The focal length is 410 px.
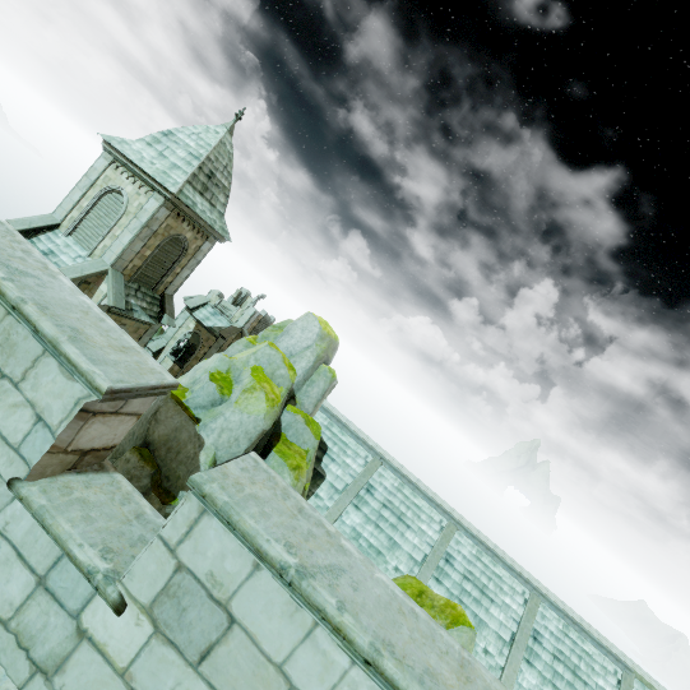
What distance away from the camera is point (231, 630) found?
232 centimetres

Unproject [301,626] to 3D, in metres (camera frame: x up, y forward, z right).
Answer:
(-1.56, 2.25, -0.24)

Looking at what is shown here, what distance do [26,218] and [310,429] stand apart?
18435 mm

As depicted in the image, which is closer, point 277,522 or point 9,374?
point 277,522

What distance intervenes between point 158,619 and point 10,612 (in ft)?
3.31

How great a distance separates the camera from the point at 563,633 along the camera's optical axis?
22066 millimetres

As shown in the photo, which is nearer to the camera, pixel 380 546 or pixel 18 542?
pixel 18 542

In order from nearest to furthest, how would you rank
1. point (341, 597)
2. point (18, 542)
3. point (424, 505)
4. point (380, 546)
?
point (341, 597) → point (18, 542) → point (380, 546) → point (424, 505)

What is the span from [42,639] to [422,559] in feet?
78.1

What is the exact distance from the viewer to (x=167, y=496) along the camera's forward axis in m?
12.7

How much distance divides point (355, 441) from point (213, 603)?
2489 cm

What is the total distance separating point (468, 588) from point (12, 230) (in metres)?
25.8

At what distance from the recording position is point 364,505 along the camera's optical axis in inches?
951

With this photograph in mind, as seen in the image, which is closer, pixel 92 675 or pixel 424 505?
pixel 92 675

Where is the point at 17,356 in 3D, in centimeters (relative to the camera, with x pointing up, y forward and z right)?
(-9, 295, -224)

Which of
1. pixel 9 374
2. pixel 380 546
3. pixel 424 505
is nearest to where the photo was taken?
pixel 9 374

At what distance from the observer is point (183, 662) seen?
2.35 metres

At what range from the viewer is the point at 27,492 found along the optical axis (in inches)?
108

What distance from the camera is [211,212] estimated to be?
24.2 metres

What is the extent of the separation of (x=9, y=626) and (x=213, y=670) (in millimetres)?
1362

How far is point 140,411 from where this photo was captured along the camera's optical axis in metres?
3.27

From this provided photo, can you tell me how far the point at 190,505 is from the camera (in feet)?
8.24

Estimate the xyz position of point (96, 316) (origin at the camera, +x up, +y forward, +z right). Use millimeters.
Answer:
(220, 3448, -2010)
